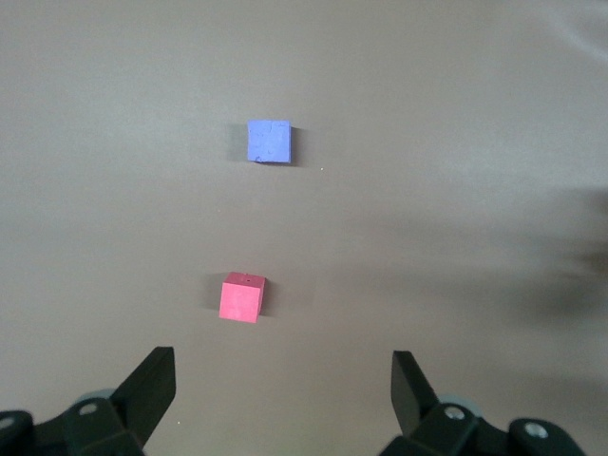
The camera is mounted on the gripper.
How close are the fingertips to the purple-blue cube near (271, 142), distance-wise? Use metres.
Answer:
0.426 metres
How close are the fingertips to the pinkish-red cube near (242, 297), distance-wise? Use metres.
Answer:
0.427 metres
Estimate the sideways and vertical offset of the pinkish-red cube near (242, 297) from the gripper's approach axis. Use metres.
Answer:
0.091 metres left and 0.077 metres down
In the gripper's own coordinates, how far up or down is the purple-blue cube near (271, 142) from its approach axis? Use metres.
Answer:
0.161 metres up
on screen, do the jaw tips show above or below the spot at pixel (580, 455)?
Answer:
above
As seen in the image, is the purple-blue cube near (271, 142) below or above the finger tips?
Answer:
above
